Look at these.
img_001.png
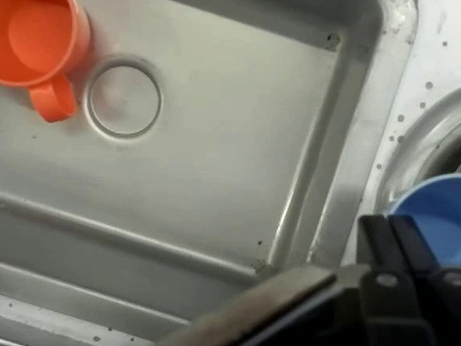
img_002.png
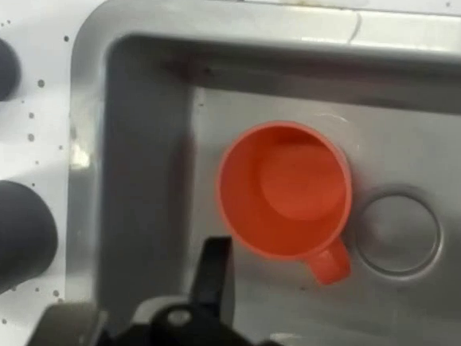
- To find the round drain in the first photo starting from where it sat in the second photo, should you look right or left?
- Left.
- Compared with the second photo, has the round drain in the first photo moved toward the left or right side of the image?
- Left.
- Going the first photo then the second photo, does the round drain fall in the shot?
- Yes.
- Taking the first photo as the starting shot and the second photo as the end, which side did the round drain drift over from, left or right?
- Left.
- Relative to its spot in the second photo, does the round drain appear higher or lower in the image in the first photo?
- Higher.
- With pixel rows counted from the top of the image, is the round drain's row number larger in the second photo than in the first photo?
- Yes.
